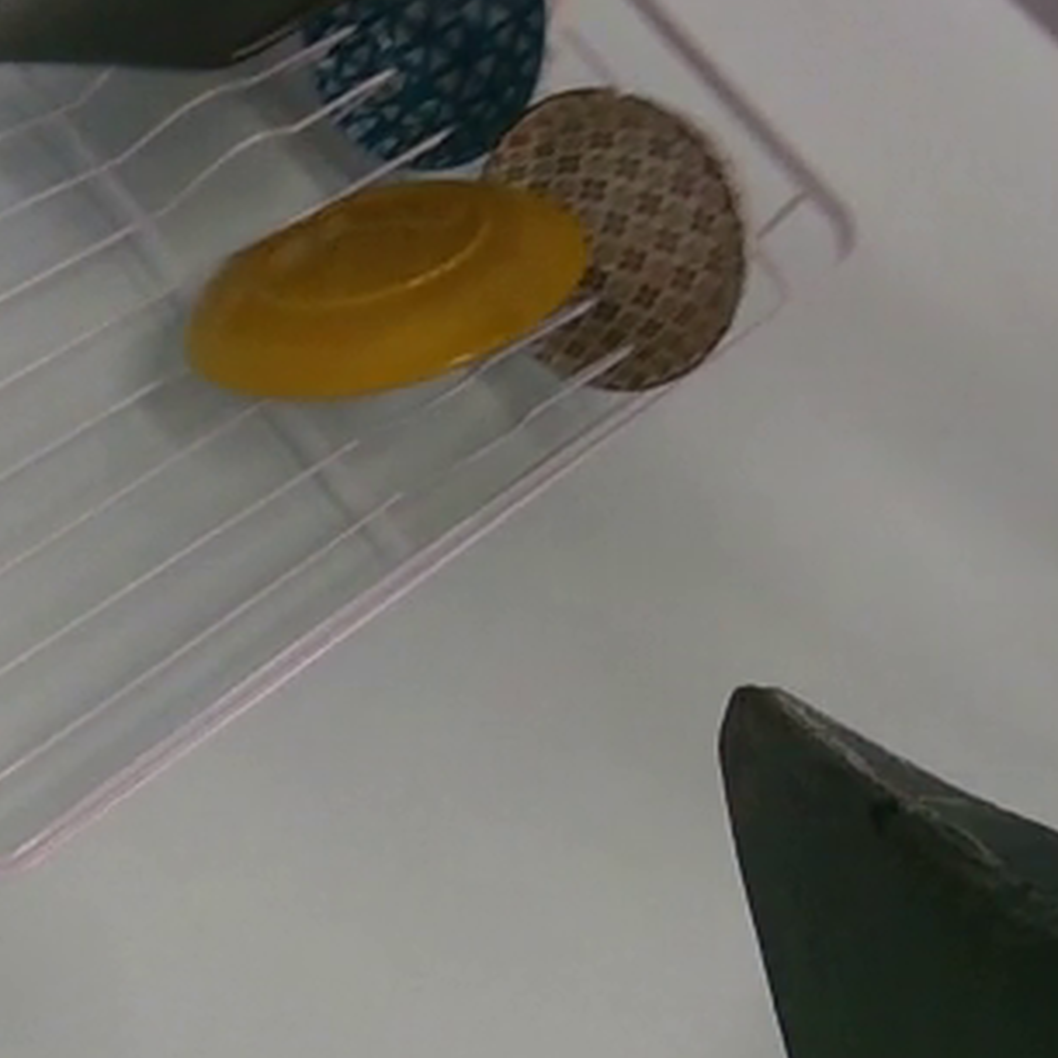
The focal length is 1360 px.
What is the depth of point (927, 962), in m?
0.10
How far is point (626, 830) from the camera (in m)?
0.52
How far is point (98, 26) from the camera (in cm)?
46.5
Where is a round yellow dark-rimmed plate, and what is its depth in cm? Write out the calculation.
Pixel: (393, 286)
Edge pixels: (192, 362), (575, 218)
Apparent size = √((575 - 192)² + (362 - 218)²) = 409 px
True size ≈ 14.7 cm
Depth = focal length · true size / apparent size = 1360 · 14.7 / 409 = 48.9 cm
